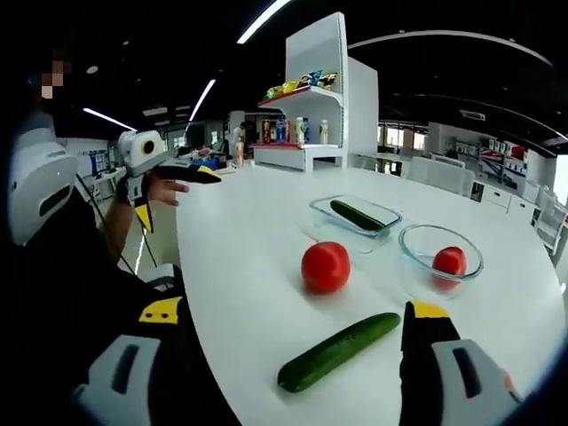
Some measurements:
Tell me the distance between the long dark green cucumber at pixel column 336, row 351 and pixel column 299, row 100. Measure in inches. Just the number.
55.9
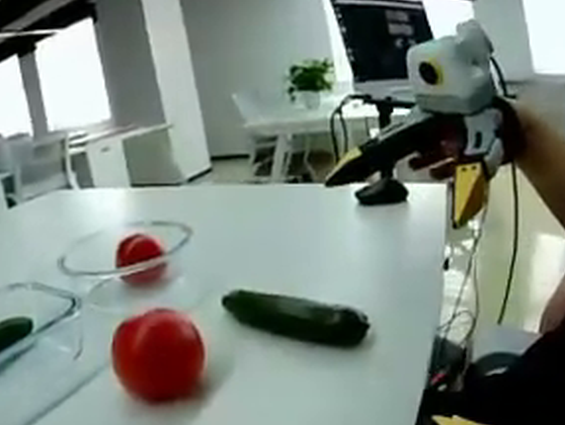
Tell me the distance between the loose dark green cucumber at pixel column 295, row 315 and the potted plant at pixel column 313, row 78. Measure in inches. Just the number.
105.2
